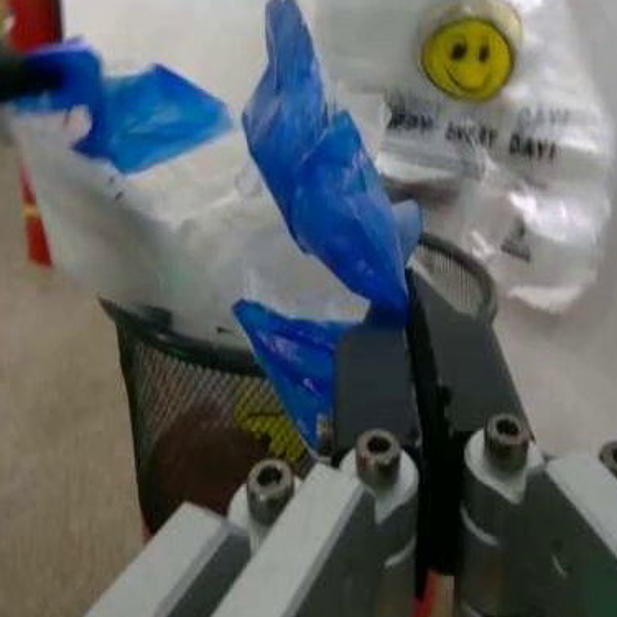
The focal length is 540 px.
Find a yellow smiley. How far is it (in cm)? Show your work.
Pixel: (468, 56)
Edge pixels: (438, 27), (499, 89)
Span in the image = √((499 − 438)² + (89 − 27)²) = 87 px
Physical span ≈ 8.6 cm
Depth = focal length × physical span / span in the image = 540 × 8.6 / 87 = 53.4 cm
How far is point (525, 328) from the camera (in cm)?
58.1
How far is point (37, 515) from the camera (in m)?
0.55
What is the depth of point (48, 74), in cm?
30.5
